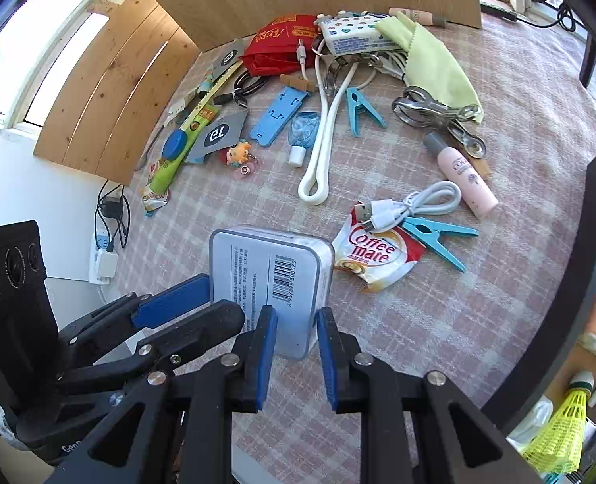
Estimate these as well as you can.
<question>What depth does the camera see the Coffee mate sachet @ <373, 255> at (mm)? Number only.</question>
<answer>162</answer>
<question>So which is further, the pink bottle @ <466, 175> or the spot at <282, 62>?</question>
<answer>spot at <282, 62></answer>
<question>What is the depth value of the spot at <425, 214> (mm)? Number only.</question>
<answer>156</answer>
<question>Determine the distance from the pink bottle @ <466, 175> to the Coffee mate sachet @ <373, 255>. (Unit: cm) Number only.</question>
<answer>9</answer>
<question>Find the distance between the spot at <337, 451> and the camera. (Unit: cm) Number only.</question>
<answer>15</answer>
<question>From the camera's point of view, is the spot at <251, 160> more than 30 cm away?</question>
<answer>no</answer>
